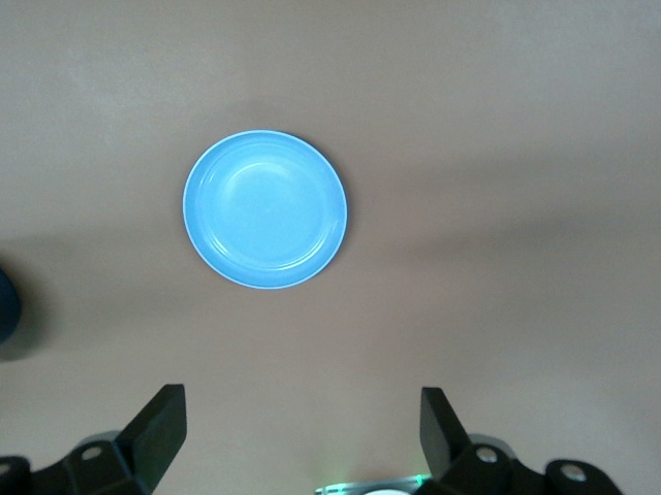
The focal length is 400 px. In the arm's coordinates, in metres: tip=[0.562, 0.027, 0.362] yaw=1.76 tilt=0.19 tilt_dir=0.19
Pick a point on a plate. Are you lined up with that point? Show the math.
Plate: pixel (264, 200)
Spot straight below the gripper: (321, 210)
Offset right in the image ≈ -0.071 m
Offset up in the image ≈ 0.013 m
Image right, in the arm's axes = (cos(yaw), sin(yaw)) = (cos(1.76), sin(1.76)) = (-0.188, 0.982)
Image up, in the arm's axes = (-sin(yaw), cos(yaw)) = (-0.982, -0.188)
Move = offset right × image right + offset up × image up = -0.071 × (-0.188, 0.982) + 0.013 × (-0.982, -0.188) = (0.001, -0.072) m
New position = tip + move = (0.562, 0.027) + (0.001, -0.072) = (0.563, -0.045) m
Length of the move = √(0.001² + (-0.072)²) = 0.072 m
Lined up (within 0.02 m)? 0.072 ≥ 0.02, so no
